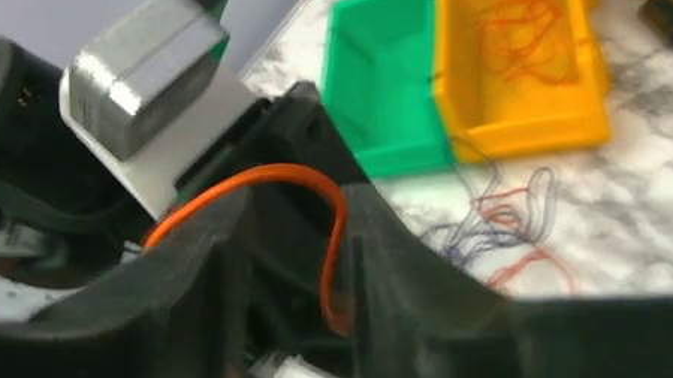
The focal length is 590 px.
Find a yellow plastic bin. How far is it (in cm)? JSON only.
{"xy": [519, 73], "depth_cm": 52.8}
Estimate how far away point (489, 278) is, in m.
0.47
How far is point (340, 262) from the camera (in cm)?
20.4
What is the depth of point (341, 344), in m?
0.22
